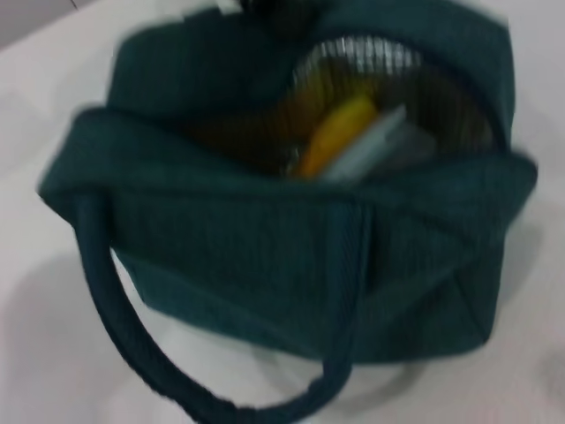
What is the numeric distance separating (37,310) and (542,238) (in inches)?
14.77

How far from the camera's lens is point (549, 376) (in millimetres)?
308

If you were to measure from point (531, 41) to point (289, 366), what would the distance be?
0.352 m

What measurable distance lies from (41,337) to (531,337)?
13.57 inches

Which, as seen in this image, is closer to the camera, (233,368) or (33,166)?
(233,368)

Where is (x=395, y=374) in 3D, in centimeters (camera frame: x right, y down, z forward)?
(6.4, 9.7, 32.3)

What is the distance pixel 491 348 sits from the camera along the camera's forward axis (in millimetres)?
322

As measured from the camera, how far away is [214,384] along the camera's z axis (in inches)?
13.77

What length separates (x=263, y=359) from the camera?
1.147 ft

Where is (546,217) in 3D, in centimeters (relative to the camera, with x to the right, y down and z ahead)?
(17.4, 0.3, 36.6)

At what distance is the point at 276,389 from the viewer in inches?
13.26

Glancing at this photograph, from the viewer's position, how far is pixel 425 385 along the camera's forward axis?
31.6 centimetres

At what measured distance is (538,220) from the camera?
36.6cm

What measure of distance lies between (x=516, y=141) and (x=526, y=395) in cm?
19.7

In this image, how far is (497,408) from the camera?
304 millimetres
